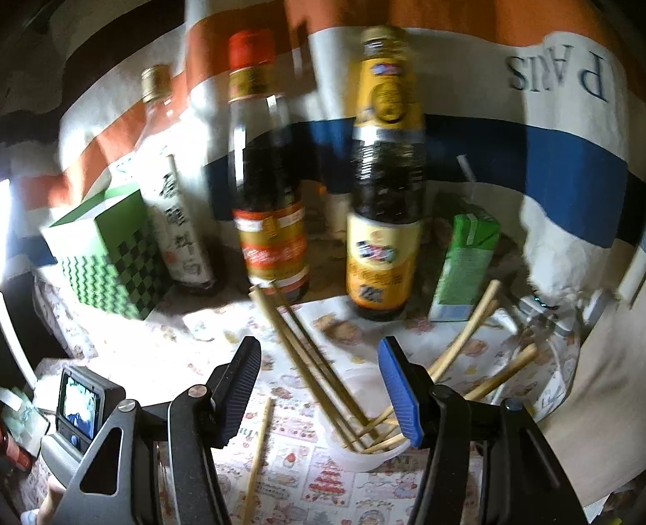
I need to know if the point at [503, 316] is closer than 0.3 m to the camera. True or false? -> True.
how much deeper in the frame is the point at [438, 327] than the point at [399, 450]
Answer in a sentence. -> How much farther the point at [438, 327] is than the point at [399, 450] from the camera: 0.057 m.
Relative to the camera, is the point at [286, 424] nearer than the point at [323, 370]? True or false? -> False.
